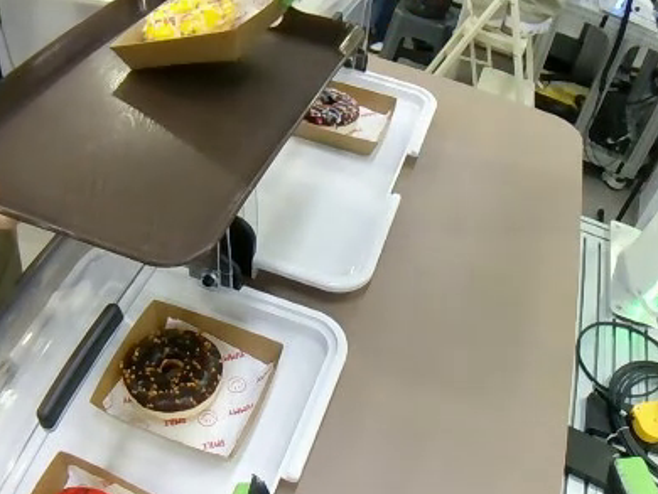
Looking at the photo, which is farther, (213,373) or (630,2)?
(630,2)

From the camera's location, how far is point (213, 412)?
1.797 ft

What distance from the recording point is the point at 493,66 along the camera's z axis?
1841mm

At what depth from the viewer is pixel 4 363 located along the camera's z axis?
0.535 metres

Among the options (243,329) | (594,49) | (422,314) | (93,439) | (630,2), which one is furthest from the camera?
(594,49)

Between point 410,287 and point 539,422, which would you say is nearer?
point 539,422

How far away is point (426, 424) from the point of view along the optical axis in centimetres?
57.5

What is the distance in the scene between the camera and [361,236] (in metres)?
0.727

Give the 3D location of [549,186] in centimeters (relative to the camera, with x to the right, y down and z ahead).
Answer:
(32.4, -9.4, 86.4)

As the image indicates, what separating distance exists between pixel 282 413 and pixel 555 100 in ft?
7.437

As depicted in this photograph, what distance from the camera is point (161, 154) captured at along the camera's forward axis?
46.3 cm

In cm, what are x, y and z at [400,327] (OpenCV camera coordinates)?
(7.7, 8.7, 65.2)

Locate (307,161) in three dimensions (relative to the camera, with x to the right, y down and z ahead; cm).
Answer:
(-2.9, -11.5, 81.6)

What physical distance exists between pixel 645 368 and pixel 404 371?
1.477 feet

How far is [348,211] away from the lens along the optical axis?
29.76 inches

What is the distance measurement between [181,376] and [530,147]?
0.658 metres

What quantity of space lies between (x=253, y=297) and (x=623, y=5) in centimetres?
207.8

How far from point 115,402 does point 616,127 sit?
247.2 centimetres

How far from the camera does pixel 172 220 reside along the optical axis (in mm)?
409

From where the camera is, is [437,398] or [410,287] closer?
[437,398]

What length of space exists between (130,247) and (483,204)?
54.9 cm

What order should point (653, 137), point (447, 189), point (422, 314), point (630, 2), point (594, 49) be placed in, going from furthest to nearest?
point (594, 49)
point (653, 137)
point (630, 2)
point (447, 189)
point (422, 314)

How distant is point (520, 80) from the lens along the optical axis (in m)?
1.629
